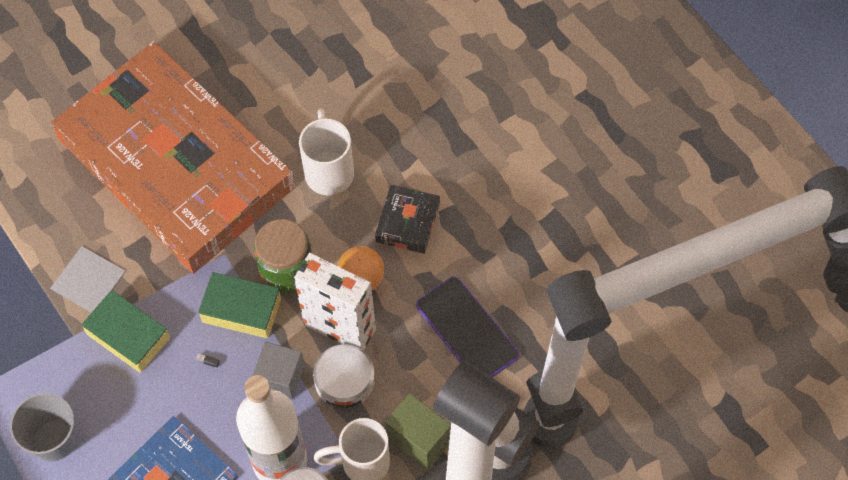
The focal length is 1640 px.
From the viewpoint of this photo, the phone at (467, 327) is 2.3 m away.
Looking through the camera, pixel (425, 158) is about 2.5 m away.
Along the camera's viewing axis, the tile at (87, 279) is 2.4 m out.
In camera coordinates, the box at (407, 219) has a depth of 2.4 m.
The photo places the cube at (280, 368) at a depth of 2.3 m.
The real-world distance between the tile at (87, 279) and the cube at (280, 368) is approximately 0.3 m.
